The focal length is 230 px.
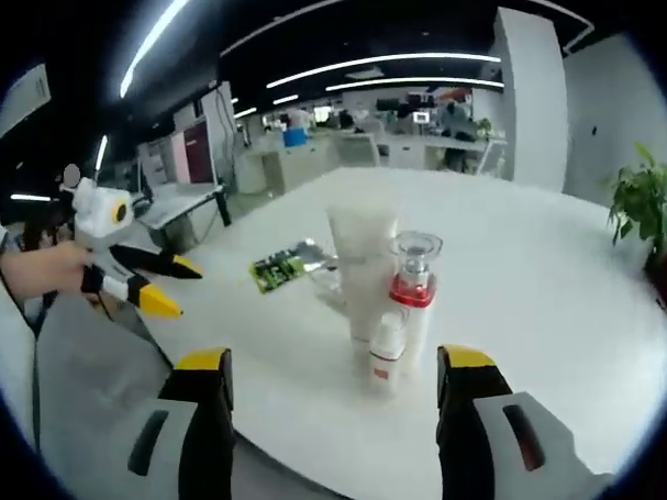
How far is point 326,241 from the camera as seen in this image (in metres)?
0.55

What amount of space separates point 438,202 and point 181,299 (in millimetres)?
750

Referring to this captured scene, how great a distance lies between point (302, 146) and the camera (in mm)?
2823

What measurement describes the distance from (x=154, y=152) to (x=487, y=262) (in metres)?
5.35

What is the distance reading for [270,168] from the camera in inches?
135.78

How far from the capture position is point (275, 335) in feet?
1.05

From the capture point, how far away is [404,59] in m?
3.39

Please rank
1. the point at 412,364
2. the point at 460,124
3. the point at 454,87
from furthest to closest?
the point at 454,87 → the point at 460,124 → the point at 412,364

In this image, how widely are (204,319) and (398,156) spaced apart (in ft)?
7.75

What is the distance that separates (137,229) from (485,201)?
2020 mm

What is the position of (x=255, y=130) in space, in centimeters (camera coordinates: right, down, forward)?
(-180.9, -277.3, 468.1)

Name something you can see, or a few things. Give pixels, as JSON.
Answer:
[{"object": "worktop", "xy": [536, 302]}]

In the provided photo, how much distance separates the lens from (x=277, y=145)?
10.008 feet

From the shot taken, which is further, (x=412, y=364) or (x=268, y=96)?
(x=268, y=96)

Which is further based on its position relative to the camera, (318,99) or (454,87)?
(318,99)

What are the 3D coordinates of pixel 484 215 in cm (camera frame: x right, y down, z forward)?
(43.1, -9.7, 56.3)

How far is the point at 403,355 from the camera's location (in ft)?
0.70

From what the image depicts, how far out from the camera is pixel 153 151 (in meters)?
3.37
